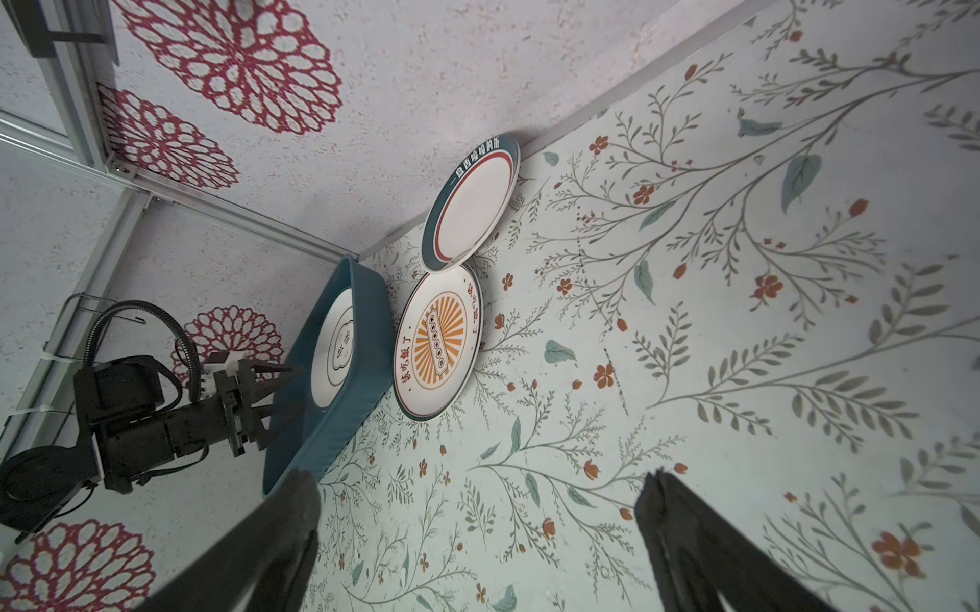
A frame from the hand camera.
The thin-ringed plate near (471, 202) sits 15.2 in from the gripper's fingertips.
